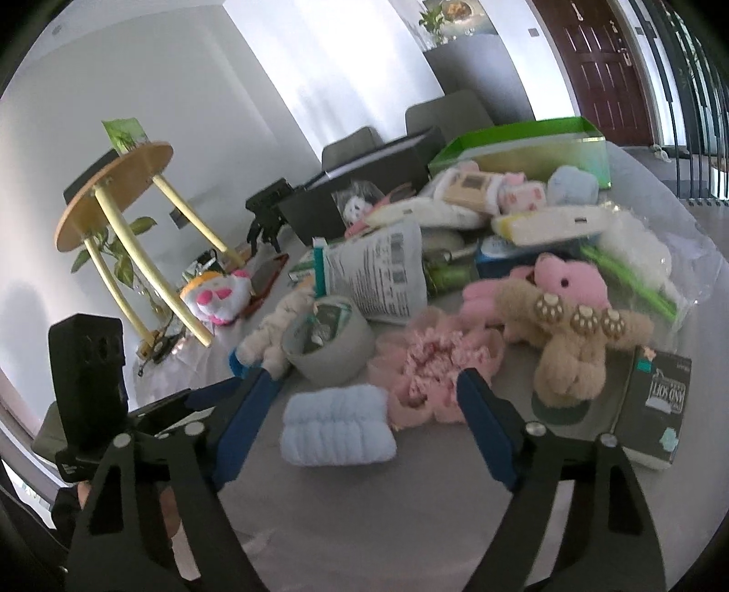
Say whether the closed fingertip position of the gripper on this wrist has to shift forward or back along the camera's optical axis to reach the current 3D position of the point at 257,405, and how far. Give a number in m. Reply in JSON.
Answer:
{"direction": "back", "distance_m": 0.035}

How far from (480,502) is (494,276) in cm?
18.6

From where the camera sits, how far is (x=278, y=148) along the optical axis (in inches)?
51.14

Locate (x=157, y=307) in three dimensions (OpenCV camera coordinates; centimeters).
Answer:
(-71.6, 4.0, 77.1)

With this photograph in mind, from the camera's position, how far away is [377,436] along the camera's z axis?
0.147m

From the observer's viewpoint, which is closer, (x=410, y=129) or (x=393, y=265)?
(x=393, y=265)

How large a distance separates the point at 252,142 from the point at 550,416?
4.961ft

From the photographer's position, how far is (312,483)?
0.537 ft

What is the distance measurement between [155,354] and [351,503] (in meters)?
0.670

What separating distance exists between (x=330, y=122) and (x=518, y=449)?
1.700m

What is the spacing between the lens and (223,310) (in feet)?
1.408

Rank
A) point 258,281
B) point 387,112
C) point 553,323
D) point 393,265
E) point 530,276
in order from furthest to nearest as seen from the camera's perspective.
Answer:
point 387,112
point 258,281
point 393,265
point 530,276
point 553,323

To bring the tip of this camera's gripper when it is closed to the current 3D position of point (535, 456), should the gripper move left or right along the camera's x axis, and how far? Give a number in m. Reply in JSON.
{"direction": "right", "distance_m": 0.045}

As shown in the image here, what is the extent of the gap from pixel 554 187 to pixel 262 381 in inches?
12.50

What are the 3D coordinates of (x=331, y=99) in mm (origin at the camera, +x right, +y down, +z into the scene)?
(-189, -1107, 1285)

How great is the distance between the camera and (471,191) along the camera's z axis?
0.264 metres

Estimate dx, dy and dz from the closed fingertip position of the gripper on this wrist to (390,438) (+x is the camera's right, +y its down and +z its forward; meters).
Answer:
(0.014, 0.048, 0.020)

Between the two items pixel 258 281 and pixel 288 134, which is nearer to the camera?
pixel 258 281

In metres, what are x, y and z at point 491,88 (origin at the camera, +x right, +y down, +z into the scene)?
(0.600, -0.984, 0.948)

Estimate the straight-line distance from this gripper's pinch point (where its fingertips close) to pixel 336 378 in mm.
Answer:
106

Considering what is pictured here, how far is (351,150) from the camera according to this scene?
139.1 cm

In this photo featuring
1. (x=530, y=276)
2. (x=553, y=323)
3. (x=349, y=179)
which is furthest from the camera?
(x=349, y=179)

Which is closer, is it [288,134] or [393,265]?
[393,265]

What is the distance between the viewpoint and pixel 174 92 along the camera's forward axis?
2.670ft

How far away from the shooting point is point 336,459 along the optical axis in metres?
0.146

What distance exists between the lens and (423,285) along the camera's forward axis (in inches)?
9.61

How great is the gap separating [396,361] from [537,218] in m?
0.148
